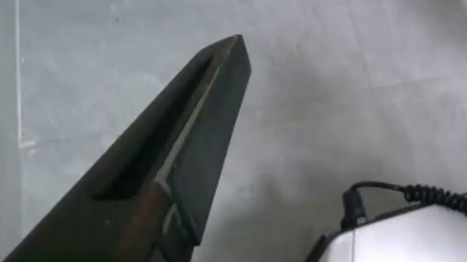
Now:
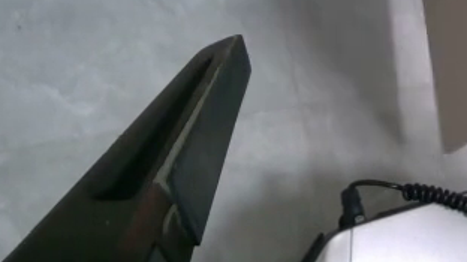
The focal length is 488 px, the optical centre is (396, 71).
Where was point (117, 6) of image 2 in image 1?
out of view
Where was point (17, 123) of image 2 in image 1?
[122, 107]
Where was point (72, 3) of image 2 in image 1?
out of view
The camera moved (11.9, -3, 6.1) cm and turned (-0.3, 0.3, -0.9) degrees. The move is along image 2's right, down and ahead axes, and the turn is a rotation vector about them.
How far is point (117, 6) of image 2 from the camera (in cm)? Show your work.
Same point in image 1: out of view, so can't triangulate
Depth: about 82.3 cm
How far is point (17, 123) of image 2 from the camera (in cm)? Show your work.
Same point in image 1: (122, 107)
Lens distortion: too large to triangulate
Depth: about 71.0 cm
